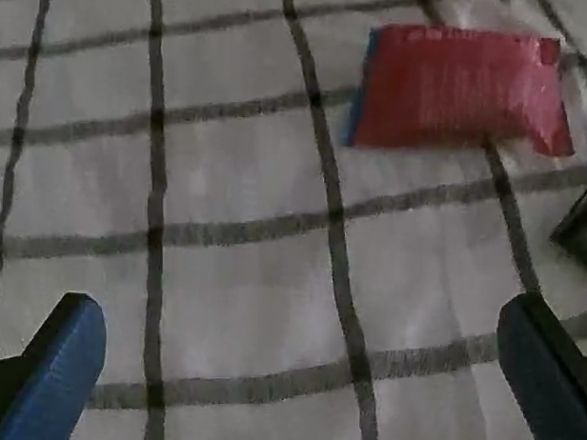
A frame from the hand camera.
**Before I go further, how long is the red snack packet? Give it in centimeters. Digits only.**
7.3

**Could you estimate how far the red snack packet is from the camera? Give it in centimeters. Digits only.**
19.9

